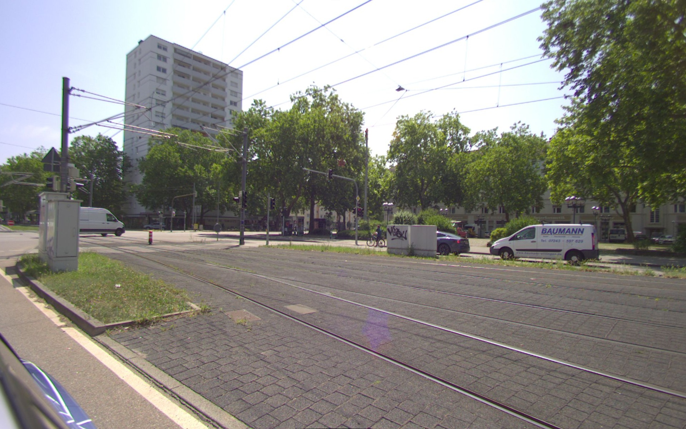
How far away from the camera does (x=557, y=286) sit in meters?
8.57

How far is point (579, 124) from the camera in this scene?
1053 inches

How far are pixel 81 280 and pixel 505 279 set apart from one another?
10127 mm

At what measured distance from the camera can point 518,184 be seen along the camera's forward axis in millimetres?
50864

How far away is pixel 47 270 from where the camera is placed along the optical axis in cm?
884

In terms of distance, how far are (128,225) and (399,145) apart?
60.5 metres

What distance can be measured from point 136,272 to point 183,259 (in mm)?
4523

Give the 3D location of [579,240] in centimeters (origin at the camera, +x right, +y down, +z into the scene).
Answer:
(1120, 122, 1651)

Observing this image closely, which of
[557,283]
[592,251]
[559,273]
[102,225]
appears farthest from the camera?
[102,225]

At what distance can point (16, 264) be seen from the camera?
35.9 feet

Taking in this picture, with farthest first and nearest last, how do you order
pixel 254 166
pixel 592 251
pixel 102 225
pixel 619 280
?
1. pixel 254 166
2. pixel 102 225
3. pixel 592 251
4. pixel 619 280

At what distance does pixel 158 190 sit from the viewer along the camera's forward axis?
72.9 m

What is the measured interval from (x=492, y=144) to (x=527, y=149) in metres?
5.06

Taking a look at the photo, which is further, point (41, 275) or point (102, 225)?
point (102, 225)

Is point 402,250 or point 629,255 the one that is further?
point 629,255

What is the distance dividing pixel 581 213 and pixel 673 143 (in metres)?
48.6

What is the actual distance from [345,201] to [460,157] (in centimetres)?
2178

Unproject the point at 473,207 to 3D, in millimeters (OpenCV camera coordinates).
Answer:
(26764, -1110, 69992)

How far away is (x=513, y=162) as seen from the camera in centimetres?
5414

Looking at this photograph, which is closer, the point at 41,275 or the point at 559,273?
the point at 41,275

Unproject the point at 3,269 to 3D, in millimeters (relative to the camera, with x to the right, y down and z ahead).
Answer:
(-9523, 1561, 10141)

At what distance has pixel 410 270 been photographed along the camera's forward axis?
11.2 metres

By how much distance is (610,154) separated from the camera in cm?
2230
